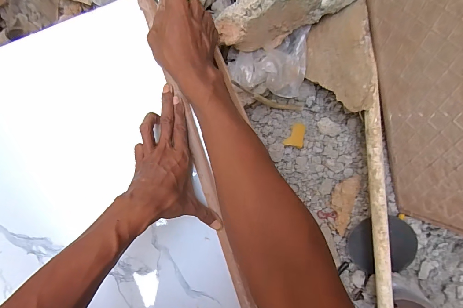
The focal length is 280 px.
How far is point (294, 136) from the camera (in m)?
0.495
